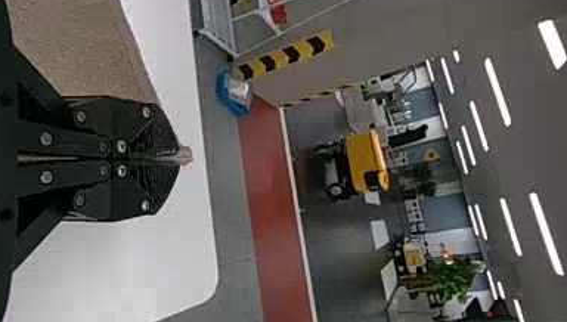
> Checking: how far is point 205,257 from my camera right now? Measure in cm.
48.3 cm.
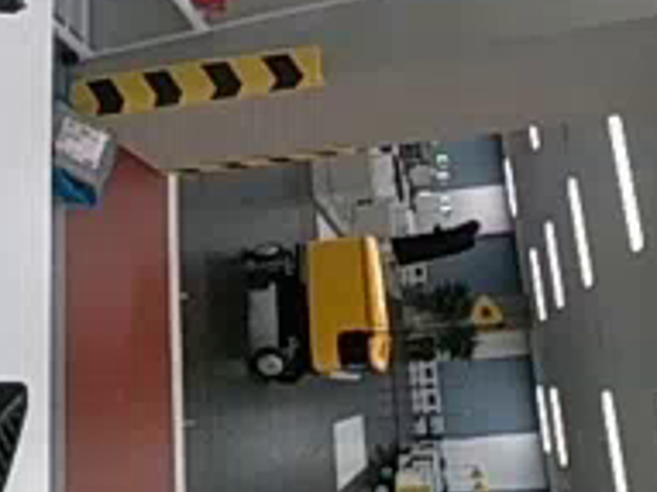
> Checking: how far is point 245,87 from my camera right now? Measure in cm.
222.7 cm.
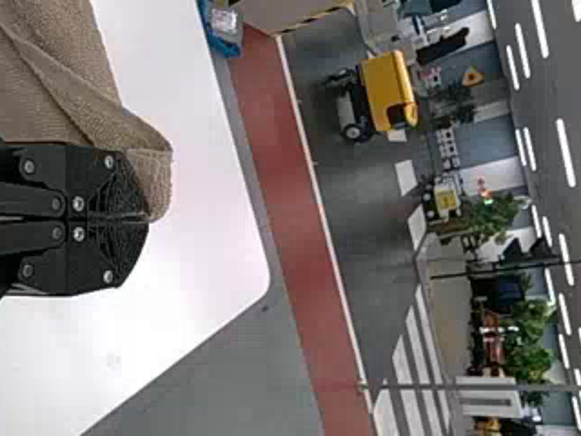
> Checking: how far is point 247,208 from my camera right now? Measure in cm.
63.3 cm.
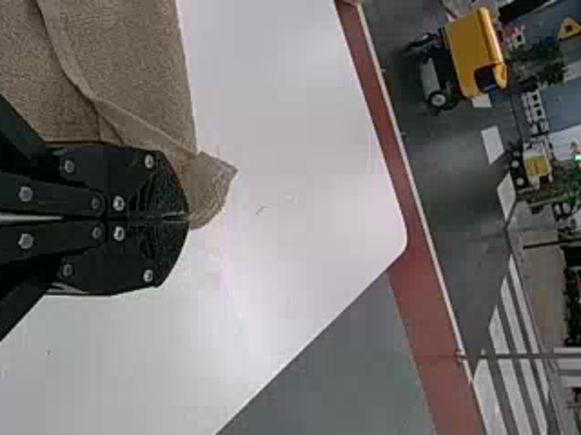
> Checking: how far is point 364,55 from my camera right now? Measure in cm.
285.2 cm.
